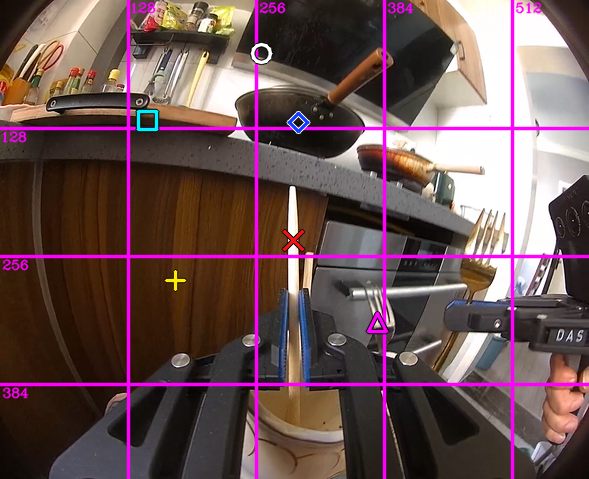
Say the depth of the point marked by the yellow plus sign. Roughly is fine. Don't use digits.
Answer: Twenty-nine centimetres
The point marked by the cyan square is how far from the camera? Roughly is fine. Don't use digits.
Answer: Eighteen centimetres
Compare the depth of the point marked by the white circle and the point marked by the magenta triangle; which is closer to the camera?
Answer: The point marked by the magenta triangle
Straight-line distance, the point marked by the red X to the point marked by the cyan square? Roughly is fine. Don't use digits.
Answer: Twenty centimetres
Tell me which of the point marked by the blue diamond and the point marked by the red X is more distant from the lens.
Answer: The point marked by the blue diamond
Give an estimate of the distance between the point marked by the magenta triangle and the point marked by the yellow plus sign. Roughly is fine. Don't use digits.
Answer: Twenty-seven centimetres
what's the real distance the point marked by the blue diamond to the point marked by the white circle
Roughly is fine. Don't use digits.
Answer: Forty-eight centimetres
